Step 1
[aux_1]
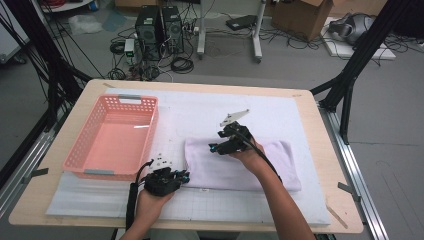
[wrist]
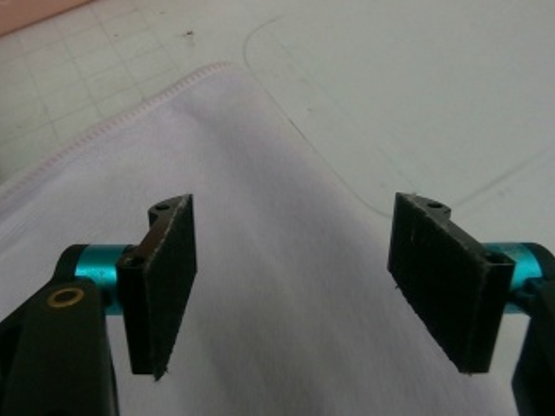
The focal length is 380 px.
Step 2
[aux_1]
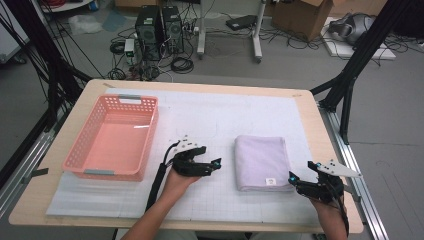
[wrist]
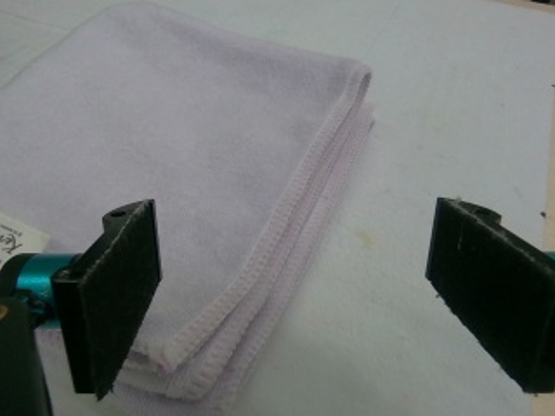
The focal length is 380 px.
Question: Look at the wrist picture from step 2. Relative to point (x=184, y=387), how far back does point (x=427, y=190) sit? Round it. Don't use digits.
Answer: Three inches.

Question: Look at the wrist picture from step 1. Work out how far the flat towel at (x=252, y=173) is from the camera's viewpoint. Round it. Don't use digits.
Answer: Seven inches.

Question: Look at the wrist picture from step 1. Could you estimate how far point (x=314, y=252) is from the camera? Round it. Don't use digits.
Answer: Six inches.

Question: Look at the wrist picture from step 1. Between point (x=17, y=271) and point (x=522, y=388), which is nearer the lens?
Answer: Point (x=522, y=388).

